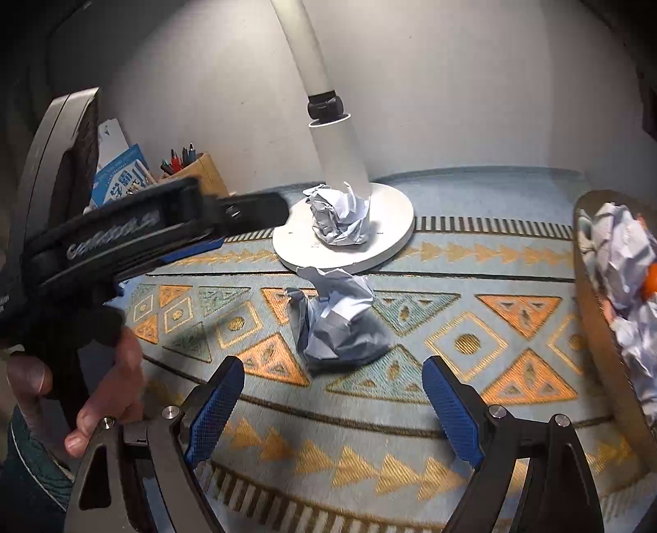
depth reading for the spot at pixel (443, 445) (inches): 4.8
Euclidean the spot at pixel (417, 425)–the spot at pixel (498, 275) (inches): 5.6
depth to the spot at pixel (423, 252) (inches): 8.9
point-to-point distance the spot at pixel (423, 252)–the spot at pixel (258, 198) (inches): 6.5
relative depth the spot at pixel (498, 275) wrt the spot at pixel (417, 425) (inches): 2.0
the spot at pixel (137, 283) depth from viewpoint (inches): 14.1
